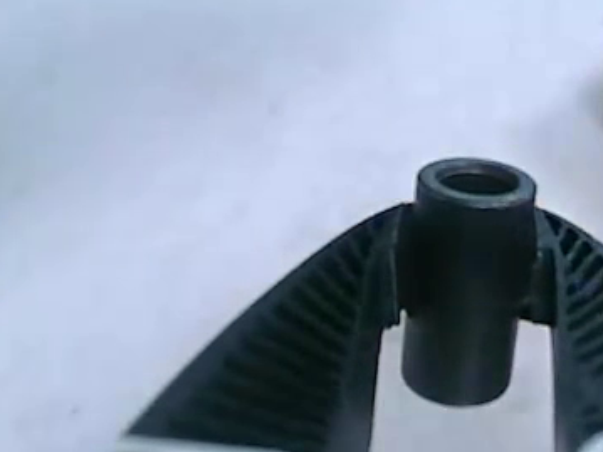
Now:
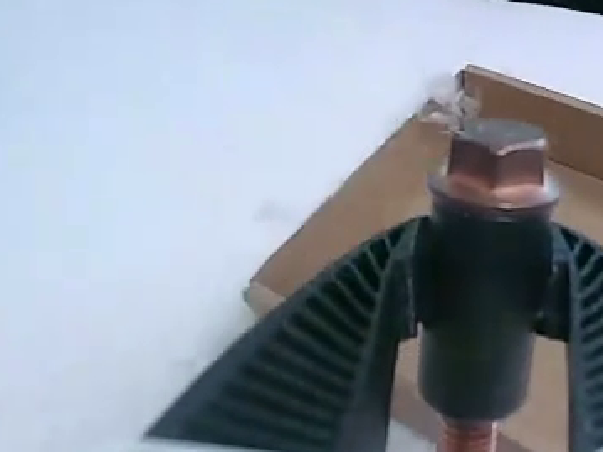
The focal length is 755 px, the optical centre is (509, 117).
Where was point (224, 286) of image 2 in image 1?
[549, 54]
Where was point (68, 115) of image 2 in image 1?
out of view
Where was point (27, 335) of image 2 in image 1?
[346, 47]
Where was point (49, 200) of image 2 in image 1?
out of view
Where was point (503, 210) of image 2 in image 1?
moved
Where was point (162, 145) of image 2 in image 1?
out of view
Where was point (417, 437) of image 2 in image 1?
out of view
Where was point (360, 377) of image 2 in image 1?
on the gripper
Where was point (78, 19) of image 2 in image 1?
out of view
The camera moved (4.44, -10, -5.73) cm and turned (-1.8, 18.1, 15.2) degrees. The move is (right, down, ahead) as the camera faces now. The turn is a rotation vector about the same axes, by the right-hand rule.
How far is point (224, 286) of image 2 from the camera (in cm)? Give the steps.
In image 1: (549, 54)
Lens distortion: small
With the camera's turn undone = (549, 54) rotated by (1.8, -18.1, -15.2) degrees = (286, 51)
Shift in y = 51 - 286 = -235 px
Pixels from centre = 51 - 117 = -66 px
Depth = (focal length × move down - pixels from centre × move ahead) / shift = (755 × (-10) - (-66) × (-5.73)) / (-235) = (-7550 - 378.18) / (-235) = -7928.18 / (-235) = 33.7 cm
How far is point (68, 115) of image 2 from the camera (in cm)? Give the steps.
In image 1: out of view, so can't triangulate
Estimated depth ≈ 43.7 cm
